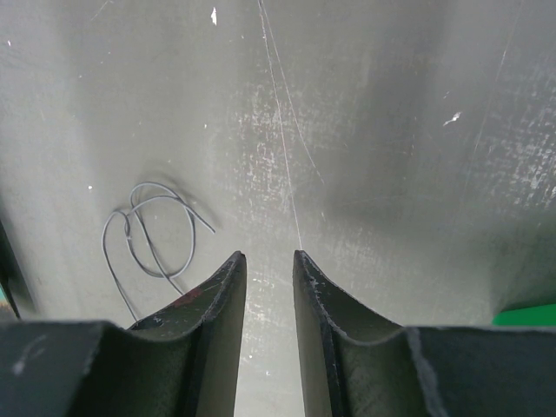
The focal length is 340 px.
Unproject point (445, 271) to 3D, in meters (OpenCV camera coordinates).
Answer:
(0.076, 0.027, 0.154)

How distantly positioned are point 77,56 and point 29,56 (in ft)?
0.16

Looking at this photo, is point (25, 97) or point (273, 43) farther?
point (25, 97)

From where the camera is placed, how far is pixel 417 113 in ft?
0.44

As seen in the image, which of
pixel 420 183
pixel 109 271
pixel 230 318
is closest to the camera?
pixel 230 318

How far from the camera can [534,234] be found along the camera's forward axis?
0.13 metres

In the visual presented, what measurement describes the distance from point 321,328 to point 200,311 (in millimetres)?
30

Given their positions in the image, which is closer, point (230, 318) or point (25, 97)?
point (230, 318)

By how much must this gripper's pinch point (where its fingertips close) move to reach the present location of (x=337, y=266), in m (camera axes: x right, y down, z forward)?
(0.035, 0.009, 0.030)

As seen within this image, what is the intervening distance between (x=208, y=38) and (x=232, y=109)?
0.113 ft

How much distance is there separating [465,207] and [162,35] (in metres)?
0.17

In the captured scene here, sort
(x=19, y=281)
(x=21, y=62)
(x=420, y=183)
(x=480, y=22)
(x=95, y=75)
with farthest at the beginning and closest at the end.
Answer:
(x=19, y=281) → (x=21, y=62) → (x=95, y=75) → (x=420, y=183) → (x=480, y=22)

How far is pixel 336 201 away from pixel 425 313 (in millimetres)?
70

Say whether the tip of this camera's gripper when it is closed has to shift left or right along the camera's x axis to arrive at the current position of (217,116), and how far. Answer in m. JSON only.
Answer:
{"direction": "left", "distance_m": 0.028}

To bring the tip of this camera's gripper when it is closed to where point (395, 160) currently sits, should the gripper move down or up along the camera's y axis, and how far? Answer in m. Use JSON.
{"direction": "up", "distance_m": 0.042}

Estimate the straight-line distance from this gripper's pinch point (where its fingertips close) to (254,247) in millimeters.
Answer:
52

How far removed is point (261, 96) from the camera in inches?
6.33

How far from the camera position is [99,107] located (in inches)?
8.38

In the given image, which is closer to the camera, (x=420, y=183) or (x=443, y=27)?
(x=443, y=27)

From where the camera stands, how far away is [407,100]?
134 millimetres

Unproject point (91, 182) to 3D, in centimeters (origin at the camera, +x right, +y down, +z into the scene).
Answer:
(-13.6, -2.1, 24.6)

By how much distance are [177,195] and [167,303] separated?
0.10 m

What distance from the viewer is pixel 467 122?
127 millimetres

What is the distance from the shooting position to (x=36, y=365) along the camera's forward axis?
31mm

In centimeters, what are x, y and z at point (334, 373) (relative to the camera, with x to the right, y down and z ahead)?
(0.9, 2.5, 5.2)

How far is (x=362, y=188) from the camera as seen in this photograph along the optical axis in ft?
0.51

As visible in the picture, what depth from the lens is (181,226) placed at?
8.73 inches
